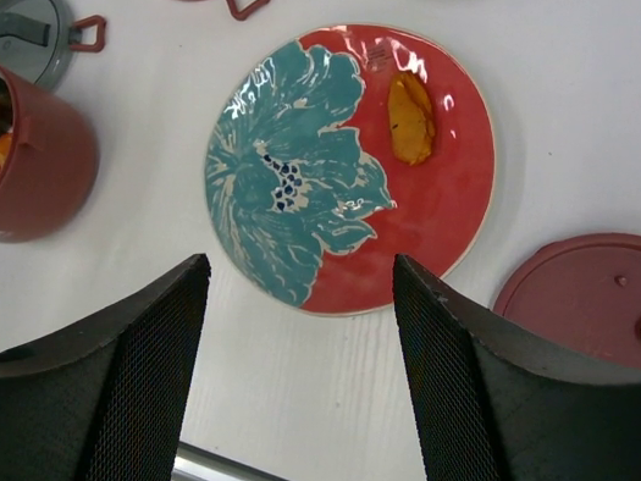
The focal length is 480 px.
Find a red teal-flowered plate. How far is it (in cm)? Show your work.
Position in the image: (456, 192)
Opposite edges: (218, 237), (482, 96)
Span in pixels = √((482 - 218)² + (237 - 96)²) = 299 px
Actual span ≈ 21.1 cm
Distance = focal length × actual span / span in pixels = 480 × 21.1 / 299 = 33.9 cm
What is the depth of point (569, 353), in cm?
7.8
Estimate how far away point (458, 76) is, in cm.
32.6
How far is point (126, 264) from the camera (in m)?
0.407
